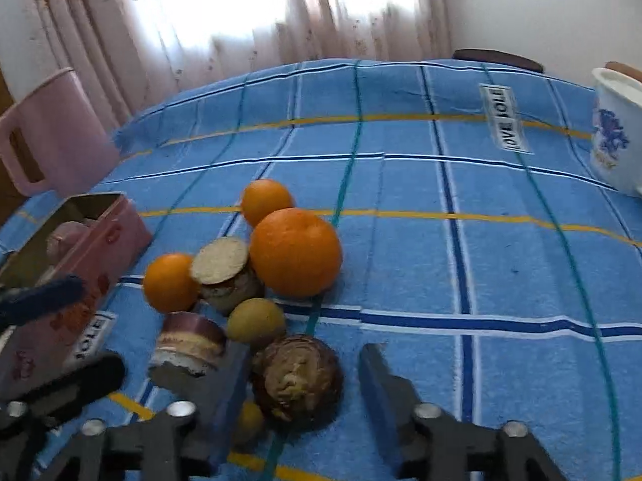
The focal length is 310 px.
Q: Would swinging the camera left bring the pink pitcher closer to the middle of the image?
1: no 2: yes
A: 2
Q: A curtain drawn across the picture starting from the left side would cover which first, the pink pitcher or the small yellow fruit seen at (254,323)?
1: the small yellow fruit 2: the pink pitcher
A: 2
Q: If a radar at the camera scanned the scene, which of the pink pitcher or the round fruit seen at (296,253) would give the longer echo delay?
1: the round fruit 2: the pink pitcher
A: 2
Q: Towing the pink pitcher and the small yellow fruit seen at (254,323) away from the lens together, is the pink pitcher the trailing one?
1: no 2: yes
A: 1
